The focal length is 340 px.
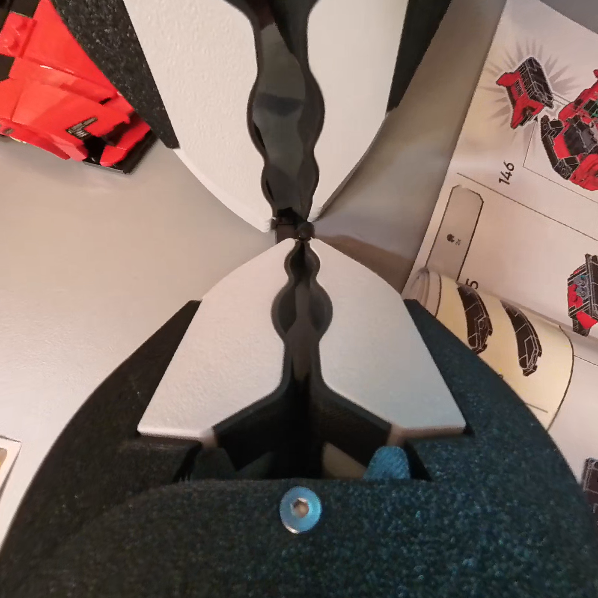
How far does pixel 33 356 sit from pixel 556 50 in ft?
0.96

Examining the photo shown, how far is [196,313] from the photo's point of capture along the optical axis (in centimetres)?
9.3

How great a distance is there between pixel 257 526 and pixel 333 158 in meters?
0.10

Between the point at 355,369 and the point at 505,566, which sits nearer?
the point at 505,566

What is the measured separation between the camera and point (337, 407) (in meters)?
0.07

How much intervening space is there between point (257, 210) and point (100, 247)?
0.07m

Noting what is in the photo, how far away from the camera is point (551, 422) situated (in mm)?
141

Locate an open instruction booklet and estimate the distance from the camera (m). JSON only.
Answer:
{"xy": [557, 227], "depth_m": 0.168}

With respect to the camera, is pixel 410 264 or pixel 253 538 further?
pixel 410 264

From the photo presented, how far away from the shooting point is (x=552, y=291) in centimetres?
16.5

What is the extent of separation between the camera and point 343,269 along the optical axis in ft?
0.35

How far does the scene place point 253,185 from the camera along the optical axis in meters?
0.11

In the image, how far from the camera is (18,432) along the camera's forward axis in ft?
0.43

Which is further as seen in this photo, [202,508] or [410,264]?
[410,264]

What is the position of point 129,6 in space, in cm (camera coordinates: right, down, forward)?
(-3.6, -6.2, 6.8)

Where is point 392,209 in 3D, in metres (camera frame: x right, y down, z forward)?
(0.044, -0.043, 0.158)

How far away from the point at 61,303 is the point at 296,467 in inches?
4.43

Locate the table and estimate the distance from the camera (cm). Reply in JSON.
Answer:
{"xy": [24, 281], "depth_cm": 13.3}

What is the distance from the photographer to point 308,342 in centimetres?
14.9
